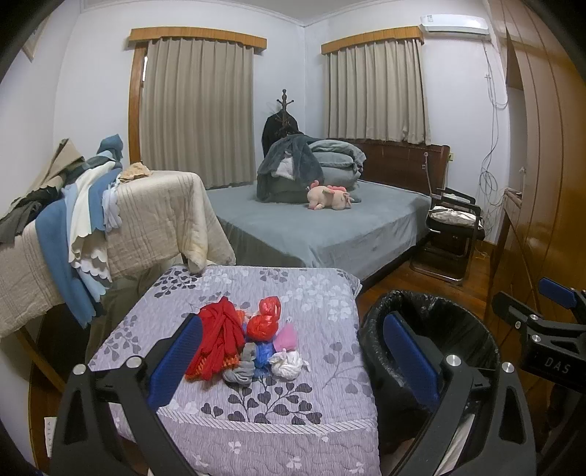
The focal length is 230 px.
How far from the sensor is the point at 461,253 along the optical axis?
171.7 centimetres

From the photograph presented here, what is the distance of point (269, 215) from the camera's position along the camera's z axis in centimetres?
137.4

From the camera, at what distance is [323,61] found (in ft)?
8.283

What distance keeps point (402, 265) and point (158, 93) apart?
3.039 meters

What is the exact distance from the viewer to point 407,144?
85.17 inches

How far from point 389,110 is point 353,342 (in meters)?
2.719

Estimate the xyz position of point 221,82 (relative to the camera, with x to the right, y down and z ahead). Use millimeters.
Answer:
(-882, -2084, 2121)

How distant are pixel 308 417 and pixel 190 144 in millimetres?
2748

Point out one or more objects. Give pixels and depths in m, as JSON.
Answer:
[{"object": "grey bed", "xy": [322, 223], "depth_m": 1.195}]

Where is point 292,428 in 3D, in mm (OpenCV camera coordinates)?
(0, 265, 255)

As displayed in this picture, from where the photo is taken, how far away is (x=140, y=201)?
546 millimetres

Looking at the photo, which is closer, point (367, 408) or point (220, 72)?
point (367, 408)

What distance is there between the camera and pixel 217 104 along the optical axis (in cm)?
223.3

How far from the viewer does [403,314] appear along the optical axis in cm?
49.0

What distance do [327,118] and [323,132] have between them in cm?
22.7

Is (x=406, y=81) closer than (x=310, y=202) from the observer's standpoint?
No

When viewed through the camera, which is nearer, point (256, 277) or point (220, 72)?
point (256, 277)

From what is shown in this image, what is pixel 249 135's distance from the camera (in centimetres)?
268.9
